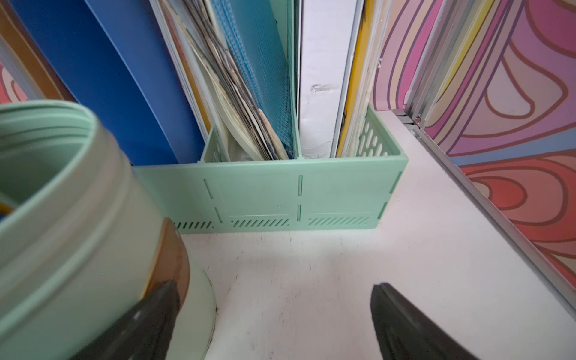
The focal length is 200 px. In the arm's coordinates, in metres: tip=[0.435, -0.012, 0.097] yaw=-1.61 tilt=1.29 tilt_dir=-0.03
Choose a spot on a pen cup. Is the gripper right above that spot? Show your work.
Pen cup: pixel (62, 202)
Spot straight below the gripper: (284, 341)
Error right in the image: about -0.065 m
Error up in the image: about 0.004 m
Image right, in the arm's axes = (cos(yaw), sin(yaw)) = (cos(-1.61), sin(-1.61)) = (-0.039, -0.999)
Image up, in the arm's axes = (-sin(yaw), cos(yaw)) = (0.999, -0.039)
Move = error right * image right + error up * image up = -0.065 * (-0.039, -0.999) + 0.004 * (0.999, -0.039) = (0.007, 0.065) m
New position = tip + move = (0.435, -0.012) + (0.007, 0.065) = (0.442, 0.053) m
Distance to move = sqrt(0.007^2 + 0.065^2) = 0.065 m
Lined up (within 0.02 m)? 0.065 >= 0.02, so no
